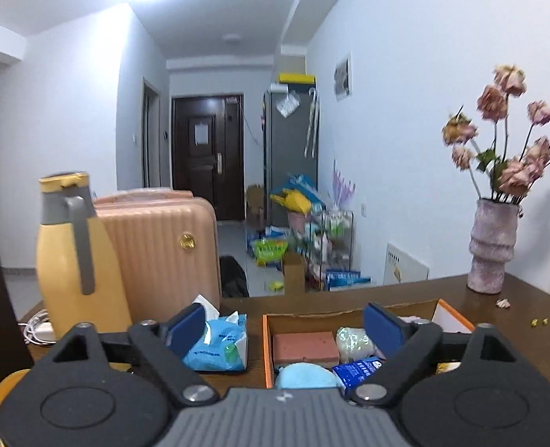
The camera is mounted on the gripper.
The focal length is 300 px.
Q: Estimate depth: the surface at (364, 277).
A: Roughly 1975 millimetres.
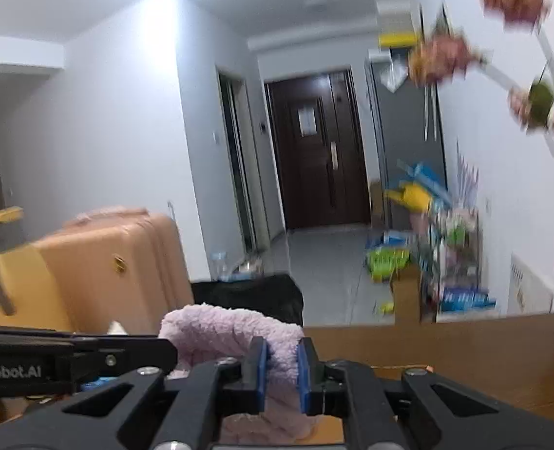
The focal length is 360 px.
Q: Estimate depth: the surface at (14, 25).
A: Roughly 2174 millimetres.
